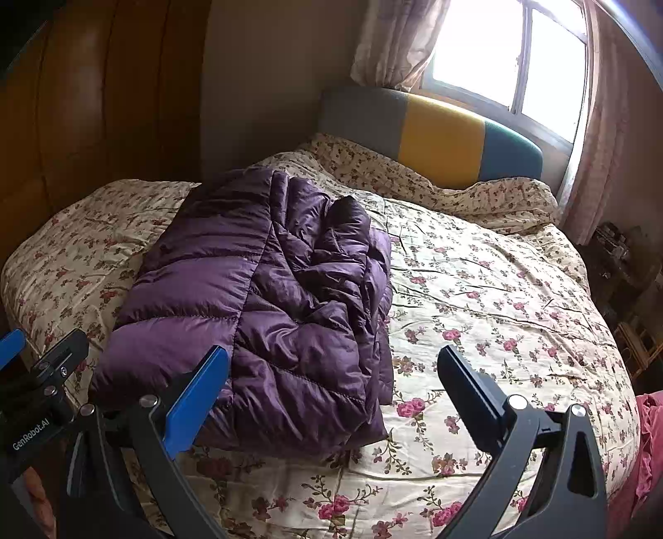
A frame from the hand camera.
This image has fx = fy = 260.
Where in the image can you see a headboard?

<439, 141>

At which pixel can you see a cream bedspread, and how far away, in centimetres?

<497, 299>, 37.2 centimeters

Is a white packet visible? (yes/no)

no

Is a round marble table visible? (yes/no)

no

